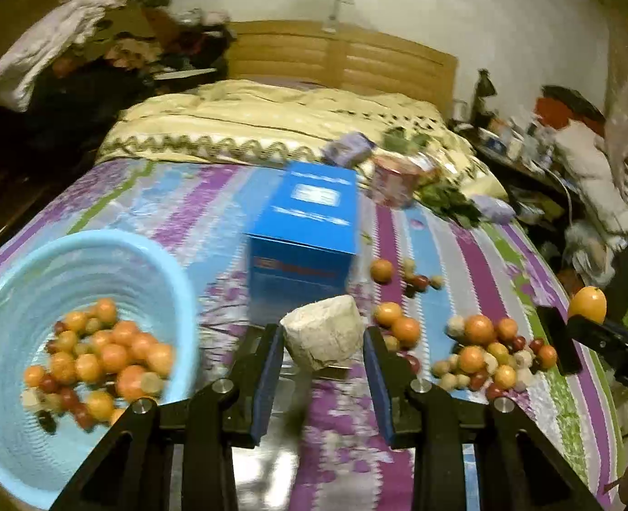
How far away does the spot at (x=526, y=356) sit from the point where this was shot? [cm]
It's 32.3 centimetres away.
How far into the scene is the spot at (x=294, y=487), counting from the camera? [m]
Estimated at 0.203 metres.
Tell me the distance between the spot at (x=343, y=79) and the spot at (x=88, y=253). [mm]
That's roughly 1649 millimetres.
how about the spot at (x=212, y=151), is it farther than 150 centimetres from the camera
no
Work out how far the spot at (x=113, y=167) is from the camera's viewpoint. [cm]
The depth is 68.5 centimetres.
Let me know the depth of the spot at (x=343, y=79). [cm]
The camera is 146.0 centimetres from the spot at (x=343, y=79).
